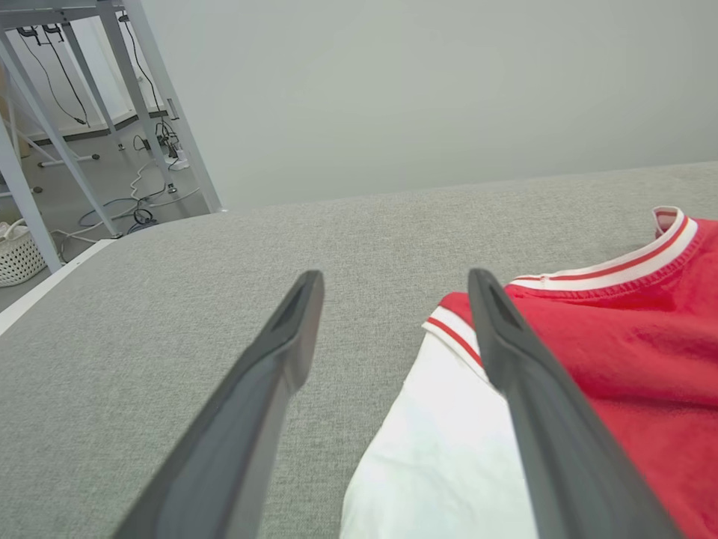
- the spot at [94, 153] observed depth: 87 inches
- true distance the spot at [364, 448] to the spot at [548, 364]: 5 inches
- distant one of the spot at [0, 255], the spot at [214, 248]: the spot at [0, 255]
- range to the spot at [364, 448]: 7 inches
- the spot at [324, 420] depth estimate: 8 inches
